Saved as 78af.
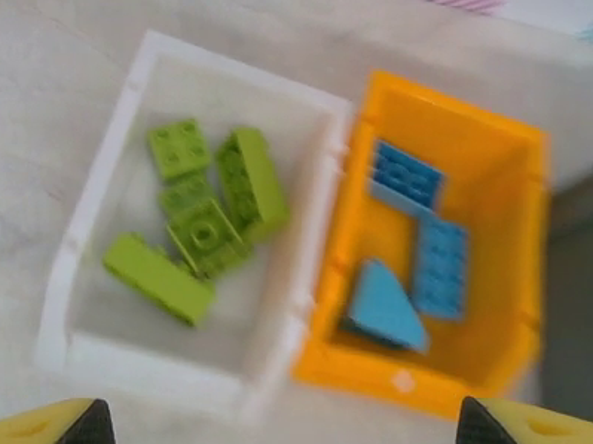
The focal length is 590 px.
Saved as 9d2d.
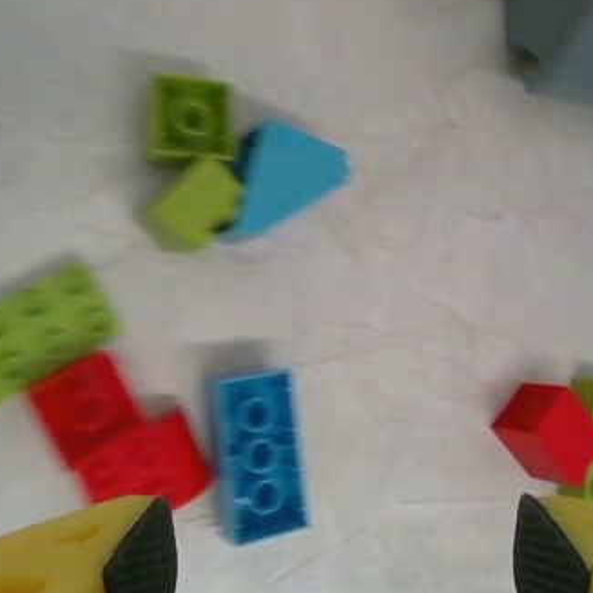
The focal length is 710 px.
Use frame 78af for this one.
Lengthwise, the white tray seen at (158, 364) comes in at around one hundred eighty-six millimetres.
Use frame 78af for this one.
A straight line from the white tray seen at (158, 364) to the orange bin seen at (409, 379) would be one hundred thirty-nine millimetres long.
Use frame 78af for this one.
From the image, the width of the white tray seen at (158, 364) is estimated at one hundred twenty millimetres.
